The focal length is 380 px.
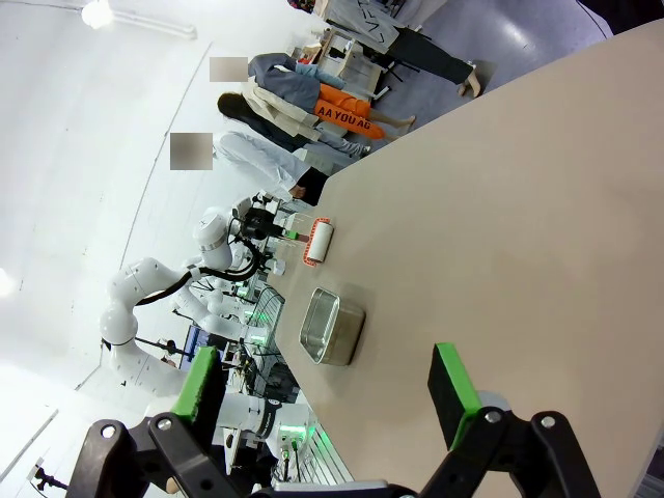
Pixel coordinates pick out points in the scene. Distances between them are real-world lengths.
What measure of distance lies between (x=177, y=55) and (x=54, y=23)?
186.1 cm

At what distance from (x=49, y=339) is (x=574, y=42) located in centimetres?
552.0

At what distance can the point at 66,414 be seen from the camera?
3036 millimetres

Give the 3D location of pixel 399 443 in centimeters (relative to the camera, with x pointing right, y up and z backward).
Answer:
(8.2, -23.3, -42.3)

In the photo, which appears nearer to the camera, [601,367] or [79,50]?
[601,367]

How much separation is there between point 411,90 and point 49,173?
406.9cm

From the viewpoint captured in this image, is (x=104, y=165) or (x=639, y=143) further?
(x=104, y=165)

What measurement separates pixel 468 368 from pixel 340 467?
0.611 m

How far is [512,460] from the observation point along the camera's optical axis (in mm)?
88

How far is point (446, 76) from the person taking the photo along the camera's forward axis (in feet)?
6.953

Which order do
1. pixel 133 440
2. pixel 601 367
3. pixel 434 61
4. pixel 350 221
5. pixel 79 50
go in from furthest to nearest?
pixel 79 50, pixel 434 61, pixel 350 221, pixel 601 367, pixel 133 440

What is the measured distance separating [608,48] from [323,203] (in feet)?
3.268

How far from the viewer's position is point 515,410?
28.7cm

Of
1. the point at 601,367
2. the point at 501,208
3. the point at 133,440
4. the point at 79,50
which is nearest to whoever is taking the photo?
the point at 133,440

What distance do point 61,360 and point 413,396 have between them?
4854 millimetres

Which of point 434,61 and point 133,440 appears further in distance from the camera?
point 434,61

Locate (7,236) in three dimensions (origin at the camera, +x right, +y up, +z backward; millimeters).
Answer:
(-3883, 233, -3262)

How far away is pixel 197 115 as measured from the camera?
390.4 centimetres

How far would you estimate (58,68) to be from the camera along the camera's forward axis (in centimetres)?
322.0

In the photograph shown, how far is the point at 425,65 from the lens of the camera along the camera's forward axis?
2.064m

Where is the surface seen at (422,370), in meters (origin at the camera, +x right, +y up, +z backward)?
(0.109, -0.141, -0.439)

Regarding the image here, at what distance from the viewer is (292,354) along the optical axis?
0.988m

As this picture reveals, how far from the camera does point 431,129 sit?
0.637 metres
